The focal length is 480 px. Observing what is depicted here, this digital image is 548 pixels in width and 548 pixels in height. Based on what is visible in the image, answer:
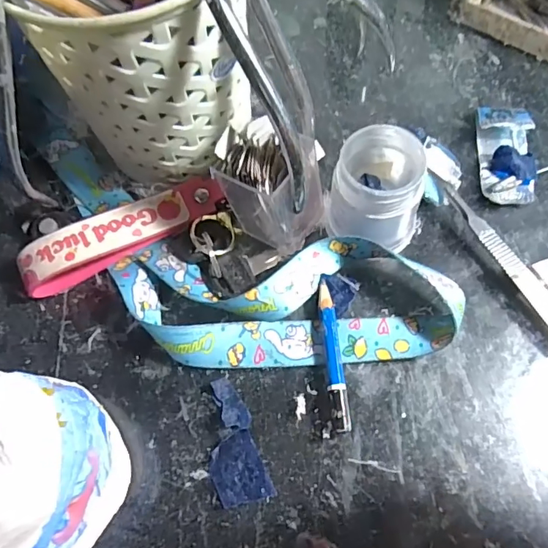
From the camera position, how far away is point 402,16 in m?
0.310

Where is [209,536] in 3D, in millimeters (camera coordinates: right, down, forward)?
(-26, 105, 194)

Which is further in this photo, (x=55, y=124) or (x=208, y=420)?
(x=55, y=124)

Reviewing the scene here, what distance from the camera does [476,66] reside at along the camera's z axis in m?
0.288

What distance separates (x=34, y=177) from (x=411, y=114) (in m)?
0.212

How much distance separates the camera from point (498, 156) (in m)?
0.251

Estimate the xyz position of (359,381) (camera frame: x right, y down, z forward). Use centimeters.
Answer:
(3.8, 4.8, 21.4)

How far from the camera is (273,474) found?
0.656ft

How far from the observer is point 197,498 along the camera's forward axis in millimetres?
199

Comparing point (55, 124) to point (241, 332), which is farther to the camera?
point (55, 124)

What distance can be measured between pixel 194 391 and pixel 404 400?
93mm

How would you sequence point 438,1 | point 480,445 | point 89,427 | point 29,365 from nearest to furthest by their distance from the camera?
point 89,427 → point 480,445 → point 29,365 → point 438,1

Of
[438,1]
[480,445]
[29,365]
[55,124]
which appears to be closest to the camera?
[480,445]

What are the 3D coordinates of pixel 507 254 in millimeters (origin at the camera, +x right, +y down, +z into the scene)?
(109, -9, 226)

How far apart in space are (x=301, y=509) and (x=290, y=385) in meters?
0.050

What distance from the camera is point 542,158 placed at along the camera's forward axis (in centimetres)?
26.0

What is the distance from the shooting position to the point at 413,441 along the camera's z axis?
205mm

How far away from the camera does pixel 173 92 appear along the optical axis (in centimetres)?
19.8

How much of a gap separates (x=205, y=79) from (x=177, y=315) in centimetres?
10.7

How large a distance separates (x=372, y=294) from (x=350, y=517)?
96 mm

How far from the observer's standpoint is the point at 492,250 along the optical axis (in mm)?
228

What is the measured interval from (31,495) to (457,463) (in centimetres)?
15.9

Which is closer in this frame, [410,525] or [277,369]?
[410,525]
